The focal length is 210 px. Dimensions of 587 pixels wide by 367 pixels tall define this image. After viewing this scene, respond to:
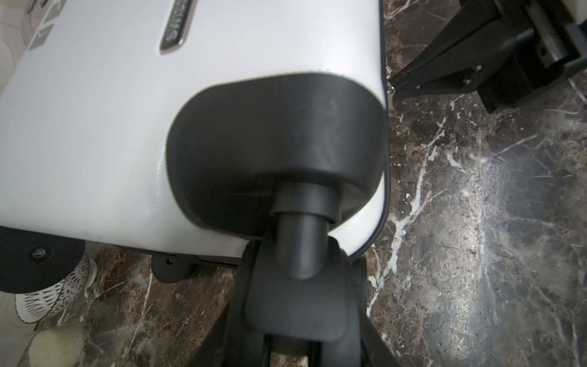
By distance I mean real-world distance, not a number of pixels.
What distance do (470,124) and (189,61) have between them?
315 millimetres

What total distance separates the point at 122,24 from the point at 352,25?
135mm

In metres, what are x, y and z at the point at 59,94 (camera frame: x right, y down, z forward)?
(-0.139, -0.050, 0.122)

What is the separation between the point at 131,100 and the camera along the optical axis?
101 mm

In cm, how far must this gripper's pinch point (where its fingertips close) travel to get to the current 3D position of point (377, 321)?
18.9

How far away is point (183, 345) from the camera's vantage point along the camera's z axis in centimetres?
28.4

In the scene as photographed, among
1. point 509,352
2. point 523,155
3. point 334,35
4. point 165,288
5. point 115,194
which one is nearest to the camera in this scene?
point 334,35

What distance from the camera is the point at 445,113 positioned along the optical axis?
0.267 meters

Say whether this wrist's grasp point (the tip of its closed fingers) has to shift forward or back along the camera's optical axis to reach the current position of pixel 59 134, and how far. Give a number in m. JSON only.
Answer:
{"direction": "forward", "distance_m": 0.018}

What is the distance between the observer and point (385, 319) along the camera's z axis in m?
0.227

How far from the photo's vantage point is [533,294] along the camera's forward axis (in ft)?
0.654

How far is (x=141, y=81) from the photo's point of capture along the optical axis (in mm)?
103

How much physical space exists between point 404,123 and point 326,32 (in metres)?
0.249

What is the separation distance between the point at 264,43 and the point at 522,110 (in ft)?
1.082

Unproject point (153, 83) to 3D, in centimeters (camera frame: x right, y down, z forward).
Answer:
(-6.7, -4.6, 10.0)

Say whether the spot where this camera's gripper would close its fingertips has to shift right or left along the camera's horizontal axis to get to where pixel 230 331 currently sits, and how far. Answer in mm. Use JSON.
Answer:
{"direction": "left", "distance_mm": 18}

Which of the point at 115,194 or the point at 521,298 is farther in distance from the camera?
the point at 521,298

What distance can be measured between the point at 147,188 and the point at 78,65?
101 millimetres

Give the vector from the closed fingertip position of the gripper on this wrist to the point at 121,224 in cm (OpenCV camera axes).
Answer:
(-8.1, -3.2, 0.2)

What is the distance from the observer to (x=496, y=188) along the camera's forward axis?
0.230 metres

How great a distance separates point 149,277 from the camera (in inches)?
13.02

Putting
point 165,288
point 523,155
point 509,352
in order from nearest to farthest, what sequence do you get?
1. point 509,352
2. point 523,155
3. point 165,288

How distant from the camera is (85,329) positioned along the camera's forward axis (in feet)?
1.113

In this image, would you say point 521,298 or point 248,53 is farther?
point 521,298

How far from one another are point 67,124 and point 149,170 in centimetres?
7.0

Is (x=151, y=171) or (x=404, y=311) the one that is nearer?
(x=151, y=171)

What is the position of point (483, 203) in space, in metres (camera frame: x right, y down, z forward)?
(0.216, 0.022, 0.230)
